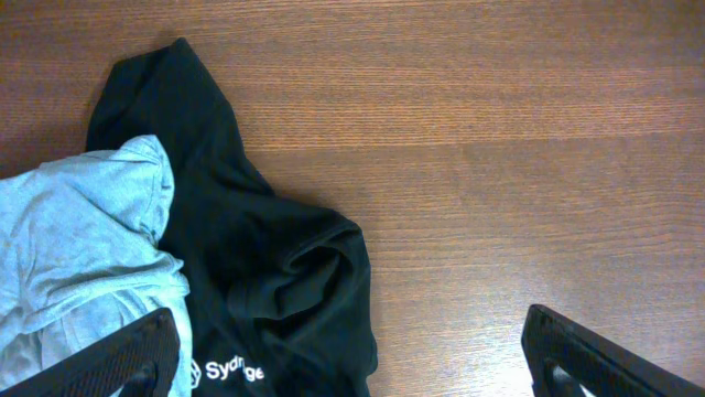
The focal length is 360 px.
What is the depth value of the spot at pixel (181, 379) in centimeters? Reply in plain English. Answer: The picture puts the spot at pixel (181, 379) at a depth of 25.6 cm.
How much distance lies between the spot at pixel (502, 286) and the spot at pixel (219, 260), point to point in centimeters? Reply in plain English. Answer: The real-world distance between the spot at pixel (502, 286) and the spot at pixel (219, 260) is approximately 23.1 cm.
Tell me the distance between the camera and the spot at pixel (502, 286). [centimeters] Reply in plain English. Answer: The distance between the lens and the spot at pixel (502, 286) is 30.3 cm.
dist the spot at pixel (181, 379) to the spot at pixel (437, 227) in centimeters? Reply in plain English. Answer: The distance of the spot at pixel (181, 379) from the spot at pixel (437, 227) is about 22.6 cm.
